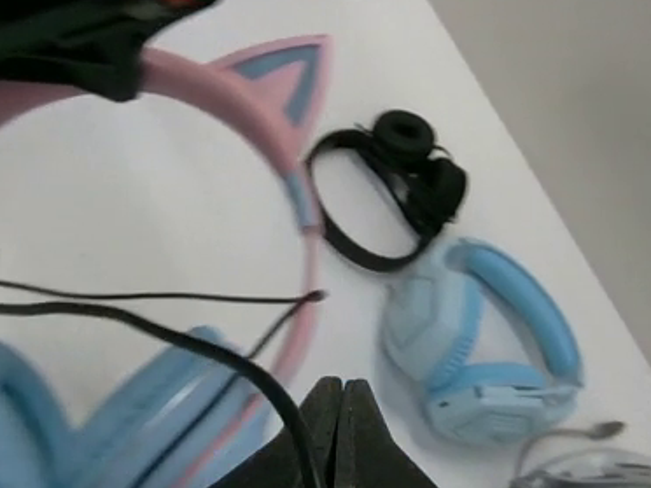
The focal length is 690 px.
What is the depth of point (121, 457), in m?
0.242
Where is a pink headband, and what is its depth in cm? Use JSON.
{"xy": [235, 90], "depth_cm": 27.3}
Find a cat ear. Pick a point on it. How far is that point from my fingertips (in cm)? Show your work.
Where the fingertips would meet: pixel (341, 393), depth ≈ 14.9 cm
Cat ear: pixel (286, 72), depth ≈ 27.9 cm
Ahead = object depth − fingertip depth = 27.9 − 14.9 = 13.0 cm
Right of the fingertips ≈ -2.8 cm
Down from the fingertips ≈ -11.3 cm
Distance = √(ahead² + right² + down²) = √(13.0² + (-2.8)² + (-11.3)²) = 17.5 cm
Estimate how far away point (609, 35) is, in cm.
73.6
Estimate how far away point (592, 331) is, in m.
0.801
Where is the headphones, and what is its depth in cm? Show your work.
Location: (483, 404)
Edge pixels: (426, 255), (538, 437)
Span in the image = √((538 − 426)² + (437 − 255)²) = 214 px
Real span ≈ 18.8 cm
Depth = focal length × real span / span in the image = 690 × 18.8 / 214 = 60.6 cm
